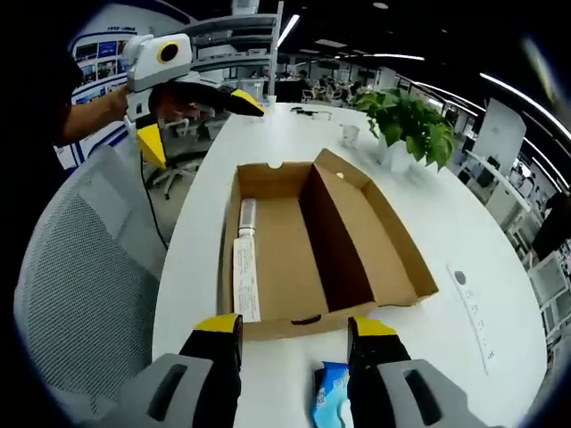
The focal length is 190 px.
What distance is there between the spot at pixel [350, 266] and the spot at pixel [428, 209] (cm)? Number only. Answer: 41
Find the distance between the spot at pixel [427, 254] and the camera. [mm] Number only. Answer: 335
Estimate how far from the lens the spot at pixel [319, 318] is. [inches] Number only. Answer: 6
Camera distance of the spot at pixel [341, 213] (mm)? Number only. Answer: 261
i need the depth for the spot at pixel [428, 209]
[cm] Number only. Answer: 45
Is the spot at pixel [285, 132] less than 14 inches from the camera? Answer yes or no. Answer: no
